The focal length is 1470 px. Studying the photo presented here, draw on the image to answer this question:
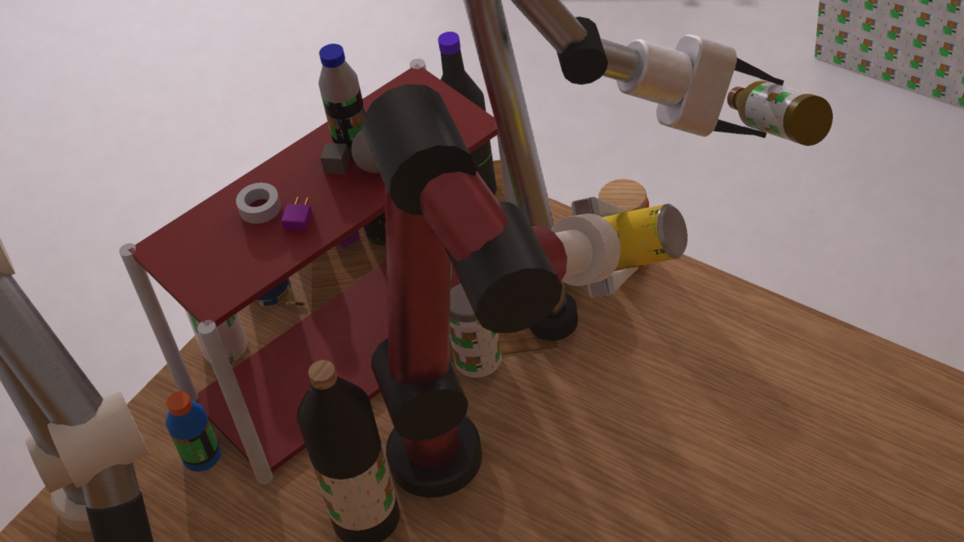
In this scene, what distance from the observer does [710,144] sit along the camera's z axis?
3422 millimetres

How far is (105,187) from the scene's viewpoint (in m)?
3.541

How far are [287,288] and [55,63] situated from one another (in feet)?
6.590

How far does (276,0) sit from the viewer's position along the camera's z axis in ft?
12.994

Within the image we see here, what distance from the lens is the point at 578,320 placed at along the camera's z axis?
206.4 centimetres

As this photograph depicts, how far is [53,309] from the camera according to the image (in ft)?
10.809

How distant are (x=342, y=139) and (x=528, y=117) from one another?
249mm

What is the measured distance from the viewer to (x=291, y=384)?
2034 mm

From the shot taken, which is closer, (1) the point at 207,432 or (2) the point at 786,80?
(1) the point at 207,432

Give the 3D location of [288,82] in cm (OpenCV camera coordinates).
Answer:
(-49.1, -48.0, 372.9)

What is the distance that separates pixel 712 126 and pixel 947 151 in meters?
1.752

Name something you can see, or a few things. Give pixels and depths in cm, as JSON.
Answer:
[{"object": "block", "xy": [335, 158], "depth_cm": 183.5}]

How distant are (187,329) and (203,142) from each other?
0.598m

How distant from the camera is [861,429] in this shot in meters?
1.902

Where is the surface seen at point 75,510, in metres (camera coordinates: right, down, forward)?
(-0.528, 0.311, 1.904)

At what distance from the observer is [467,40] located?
12.356 feet

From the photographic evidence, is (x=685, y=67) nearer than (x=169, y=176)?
Yes
